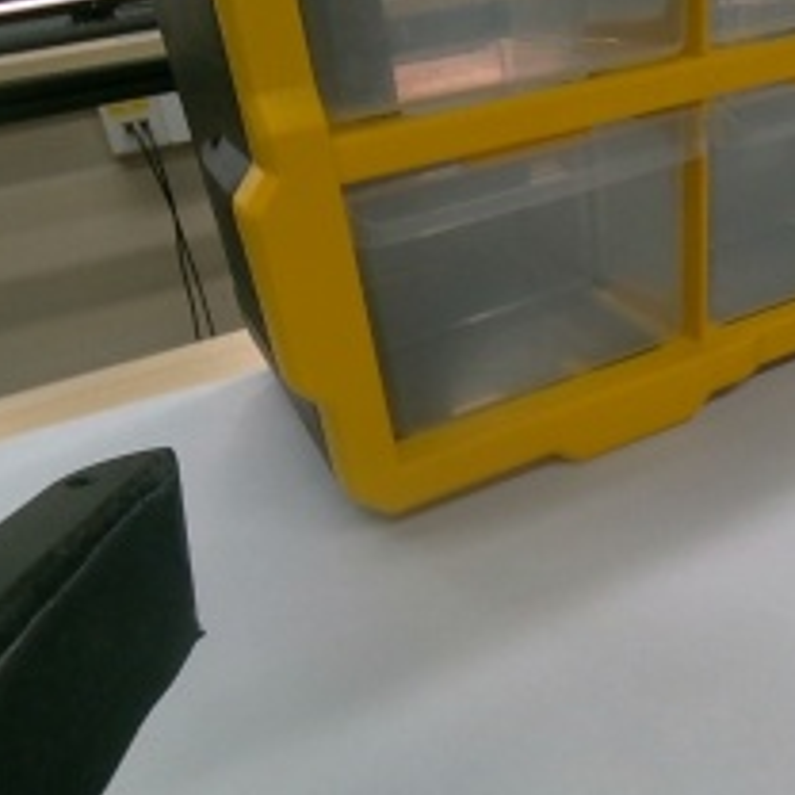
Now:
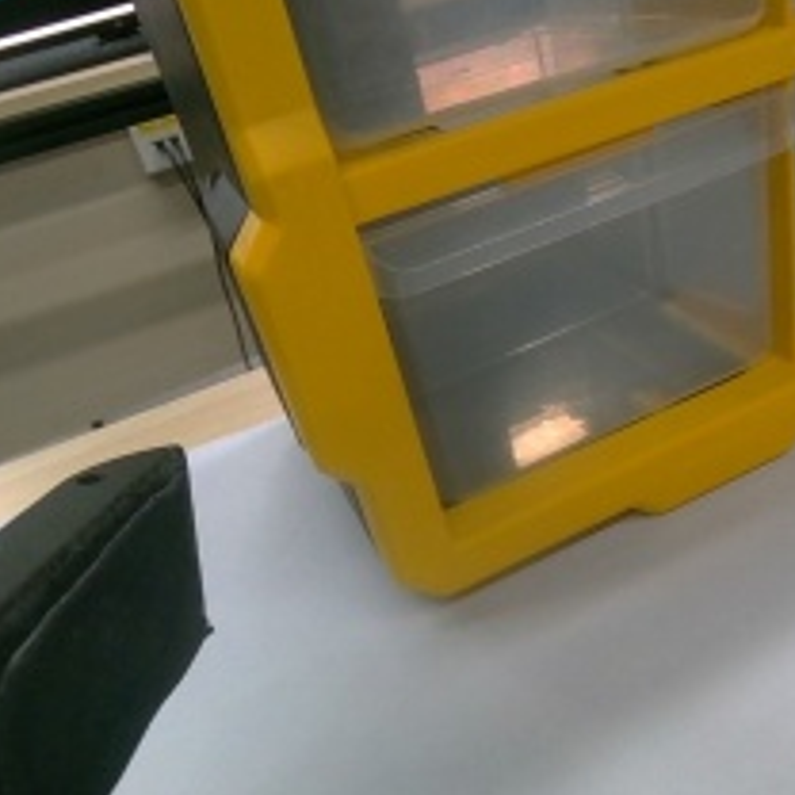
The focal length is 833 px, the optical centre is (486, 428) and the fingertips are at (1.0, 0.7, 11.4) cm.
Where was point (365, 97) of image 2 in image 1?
[355, 80]
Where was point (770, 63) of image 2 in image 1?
[688, 85]
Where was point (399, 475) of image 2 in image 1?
[359, 403]
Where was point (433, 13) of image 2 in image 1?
[414, 20]
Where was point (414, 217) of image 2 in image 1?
[388, 182]
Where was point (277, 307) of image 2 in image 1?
[270, 244]
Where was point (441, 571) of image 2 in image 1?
[388, 490]
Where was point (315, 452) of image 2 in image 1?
[286, 374]
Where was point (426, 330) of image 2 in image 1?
[391, 281]
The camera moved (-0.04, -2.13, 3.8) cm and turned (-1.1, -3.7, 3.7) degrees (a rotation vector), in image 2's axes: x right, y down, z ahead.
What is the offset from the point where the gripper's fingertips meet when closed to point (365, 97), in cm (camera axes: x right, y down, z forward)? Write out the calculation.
Match in image 1: (355, 80)
Lens distortion: small
Without the rotation = (355, 80) rotated by (1.1, 3.7, -3.7) degrees = (386, 72)
Disparity in y = 72 - 97 = -25 px
Pixels from centre = 72 - 428 = -356 px
Depth = (focal length * move down - pixels from centre * move ahead) / disparity = (833 * (-2.13) - (-356) * 3.8) / (-25) = (-1774.29 - (-1352.8)) / (-25) = -421.49 / (-25) = 16.9 cm
Right of the camera = (x - centre x) * depth / focal length = (365 - 486) * 16.9 / 833 = -2.5 cm
Down from the camera = (y - centre y) * depth / focal length = (97 - 428) * 16.9 / 833 = -6.7 cm
From the fingertips = (right, down, depth) - fingertips = (-2.5, -6.7, 16.9) - (1.0, 0.7, 11.4) = (-3.5, -7.4, 5.5) cm
Between the fingers? no
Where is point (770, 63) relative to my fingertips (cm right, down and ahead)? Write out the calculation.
Match in image 1: (688, 85)
Lens distortion: small
Without the rotation = (688, 85) rotated by (1.1, 3.7, -3.7) degrees = (724, 46)
Disparity in x = 724 - 770 = -46 px
Pixels from centre = 724 - 486 = 238 px
Depth = (focal length * move right - pixels from centre * move ahead) / disparity = (833 * (-0.04) - 238 * 3.8) / (-46) = (-33.32 - 904.4) / (-46) = -937.72 / (-46) = 20.4 cm
Right of the camera = (x - centre x) * depth / focal length = (770 - 486) * 20.4 / 833 = 7.0 cm
Down from the camera = (y - centre y) * depth / focal length = (63 - 428) * 20.4 / 833 = -8.9 cm
From the fingertips = (right, down, depth) - fingertips = (7.0, -8.9, 20.4) - (1.0, 0.7, 11.4) = (6.0, -9.6, 9.0) cm
Between the fingers? no
